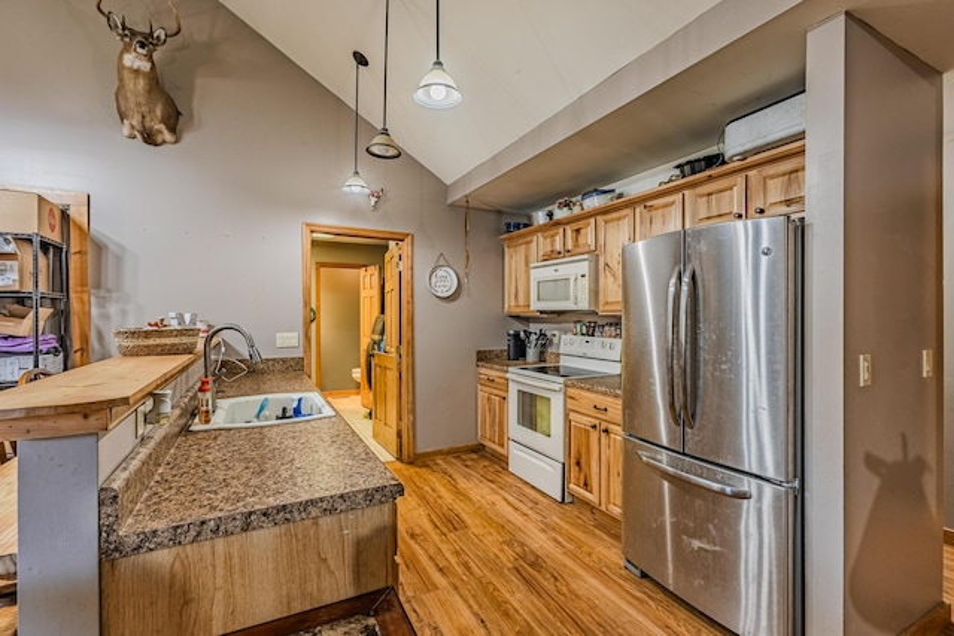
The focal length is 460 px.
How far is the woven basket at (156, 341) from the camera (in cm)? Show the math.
Edges: (114, 341), (199, 341)
True size ≈ 34.4 cm
Apparent size = 199 - 114 = 85 px
Distance = focal length · true size / apparent size = 460 · 34.4 / 85 = 186.2 cm
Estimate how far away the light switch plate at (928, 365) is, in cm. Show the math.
Edges: (927, 349), (927, 378)
True size ≈ 12.1 cm
Apparent size = 378 - 349 = 29 px
Distance = focal length · true size / apparent size = 460 · 12.1 / 29 = 191.9 cm
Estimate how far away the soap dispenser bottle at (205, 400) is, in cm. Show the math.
Edges: (205, 377), (205, 424)
True size ≈ 19.4 cm
Apparent size = 424 - 377 = 47 px
Distance = focal length · true size / apparent size = 460 · 19.4 / 47 = 189.9 cm
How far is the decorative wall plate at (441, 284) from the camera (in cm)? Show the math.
Edges: (444, 264), (444, 299)
True size ≈ 31.5 cm
Apparent size = 299 - 264 = 35 px
Distance = focal length · true size / apparent size = 460 · 31.5 / 35 = 414.0 cm
